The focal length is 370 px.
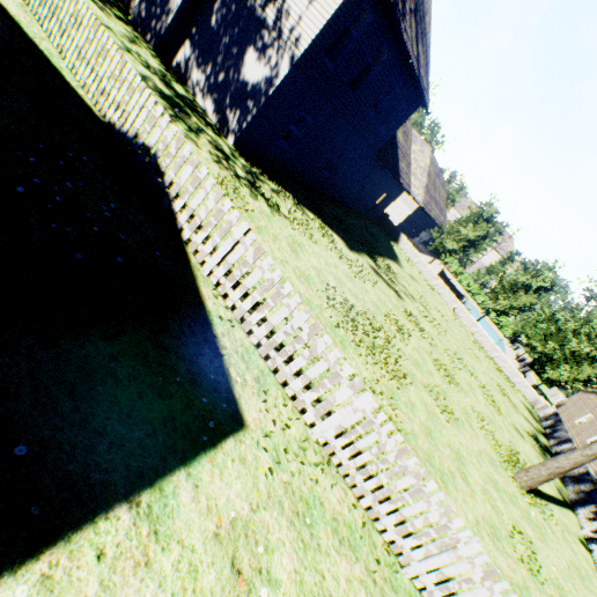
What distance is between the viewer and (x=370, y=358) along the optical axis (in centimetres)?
1044

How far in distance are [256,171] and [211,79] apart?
3993 mm

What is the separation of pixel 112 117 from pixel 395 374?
963 cm

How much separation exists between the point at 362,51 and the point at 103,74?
410 inches

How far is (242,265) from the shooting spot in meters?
6.57

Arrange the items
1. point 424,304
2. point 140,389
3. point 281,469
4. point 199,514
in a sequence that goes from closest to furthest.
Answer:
1. point 199,514
2. point 140,389
3. point 281,469
4. point 424,304

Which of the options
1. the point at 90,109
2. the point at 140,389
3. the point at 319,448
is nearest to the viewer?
the point at 140,389

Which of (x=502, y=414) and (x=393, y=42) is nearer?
(x=393, y=42)

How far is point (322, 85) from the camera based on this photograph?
14719 millimetres

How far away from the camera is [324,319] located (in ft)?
32.2

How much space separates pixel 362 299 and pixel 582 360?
82.4ft

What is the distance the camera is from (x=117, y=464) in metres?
3.54

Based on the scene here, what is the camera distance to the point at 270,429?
5.47 m

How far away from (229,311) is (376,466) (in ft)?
11.8

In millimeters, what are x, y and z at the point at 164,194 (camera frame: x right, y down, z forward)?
(-2634, -2010, 7354)

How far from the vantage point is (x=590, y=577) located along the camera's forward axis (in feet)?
39.2

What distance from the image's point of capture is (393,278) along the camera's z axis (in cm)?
2121

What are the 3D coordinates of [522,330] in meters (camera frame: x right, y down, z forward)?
(30.71, 4.56, 51.28)

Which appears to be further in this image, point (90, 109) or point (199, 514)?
point (90, 109)

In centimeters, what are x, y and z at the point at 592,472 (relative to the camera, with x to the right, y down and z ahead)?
(2402, 1431, 2997)

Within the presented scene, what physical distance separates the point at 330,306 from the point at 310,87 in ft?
29.5

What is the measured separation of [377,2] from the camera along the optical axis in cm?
1313

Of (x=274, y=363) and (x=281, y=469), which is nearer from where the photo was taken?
(x=281, y=469)
